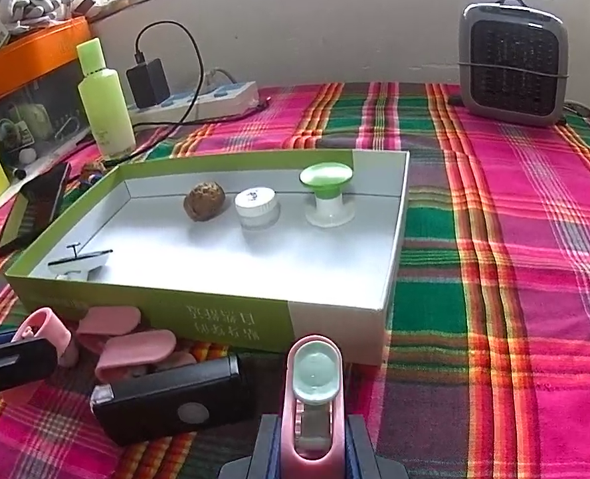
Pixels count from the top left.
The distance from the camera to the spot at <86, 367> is 19.7 centimetres.
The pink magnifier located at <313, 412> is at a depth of 10.8 centimetres.
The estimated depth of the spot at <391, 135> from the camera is 37.6 centimetres.
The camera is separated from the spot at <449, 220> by 25.3 centimetres.
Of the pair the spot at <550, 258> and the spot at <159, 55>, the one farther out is the spot at <159, 55>.
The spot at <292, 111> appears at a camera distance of 48.0 centimetres.
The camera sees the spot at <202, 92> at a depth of 54.8 centimetres.
